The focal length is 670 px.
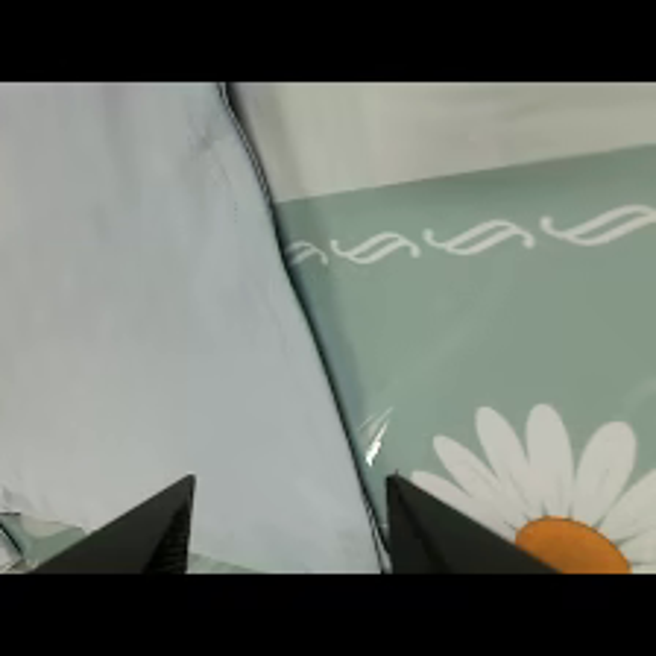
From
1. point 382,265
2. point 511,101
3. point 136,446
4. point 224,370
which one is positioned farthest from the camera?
point 136,446

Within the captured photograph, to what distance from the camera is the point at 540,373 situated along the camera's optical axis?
0.20 m

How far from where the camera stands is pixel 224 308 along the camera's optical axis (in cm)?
27.6

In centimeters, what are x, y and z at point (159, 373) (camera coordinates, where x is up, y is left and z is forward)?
(-0.4, 6.0, 32.5)

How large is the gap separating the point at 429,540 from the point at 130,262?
0.20m

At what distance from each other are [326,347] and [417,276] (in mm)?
51

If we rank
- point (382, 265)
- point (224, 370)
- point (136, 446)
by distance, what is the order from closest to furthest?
point (382, 265)
point (224, 370)
point (136, 446)

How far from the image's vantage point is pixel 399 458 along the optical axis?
0.25 metres

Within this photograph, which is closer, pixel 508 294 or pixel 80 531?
pixel 508 294

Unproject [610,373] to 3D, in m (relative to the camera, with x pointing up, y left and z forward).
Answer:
(-0.002, -0.092, 0.189)

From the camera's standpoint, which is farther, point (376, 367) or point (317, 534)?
point (317, 534)

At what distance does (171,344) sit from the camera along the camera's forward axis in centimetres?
30.9

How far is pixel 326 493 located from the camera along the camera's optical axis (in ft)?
0.95

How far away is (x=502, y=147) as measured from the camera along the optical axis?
17.8cm

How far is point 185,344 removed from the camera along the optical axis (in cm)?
30.2

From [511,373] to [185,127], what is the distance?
0.14 metres

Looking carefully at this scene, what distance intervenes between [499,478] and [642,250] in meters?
0.09

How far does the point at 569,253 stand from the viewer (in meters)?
0.18

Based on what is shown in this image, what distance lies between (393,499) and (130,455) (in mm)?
225

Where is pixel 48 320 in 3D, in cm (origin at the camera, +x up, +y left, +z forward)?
(2.4, 12.7, 36.2)

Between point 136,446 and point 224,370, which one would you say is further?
point 136,446

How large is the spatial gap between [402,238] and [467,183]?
2.8 cm

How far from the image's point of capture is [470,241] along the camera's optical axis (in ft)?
0.65
